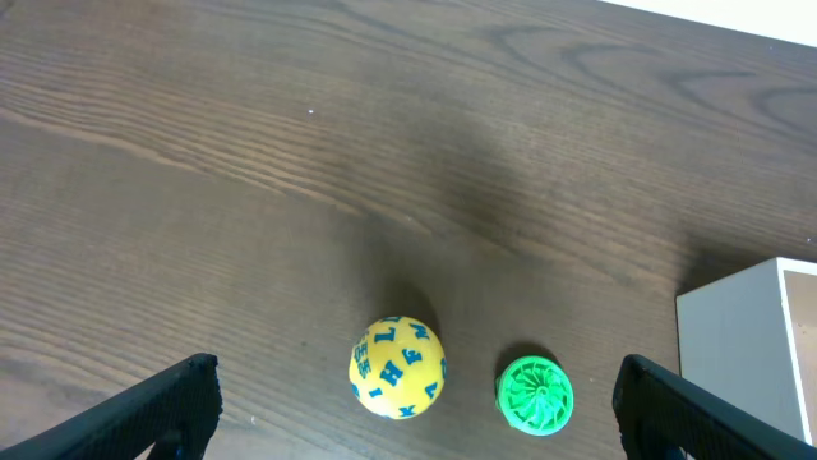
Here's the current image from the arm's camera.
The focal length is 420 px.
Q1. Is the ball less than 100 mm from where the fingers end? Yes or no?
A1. no

